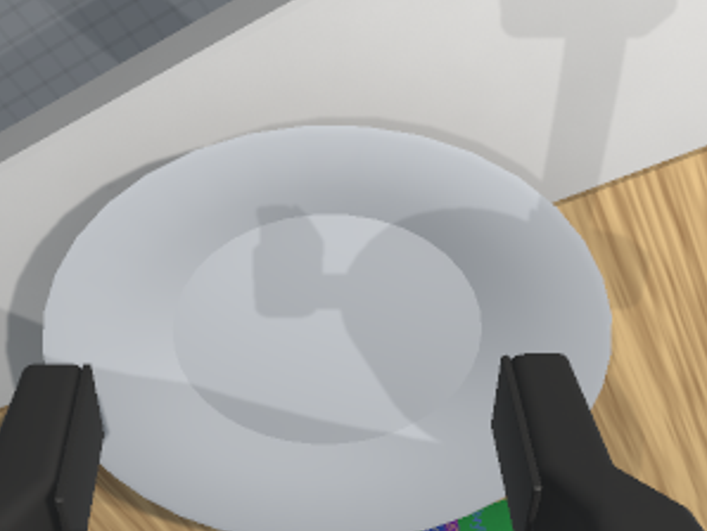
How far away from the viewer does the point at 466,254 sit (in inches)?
12.05

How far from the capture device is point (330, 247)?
0.31 m

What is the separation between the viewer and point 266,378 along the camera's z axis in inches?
13.31

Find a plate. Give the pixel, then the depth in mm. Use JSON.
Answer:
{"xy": [321, 328], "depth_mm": 325}

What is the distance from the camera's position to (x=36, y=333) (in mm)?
331
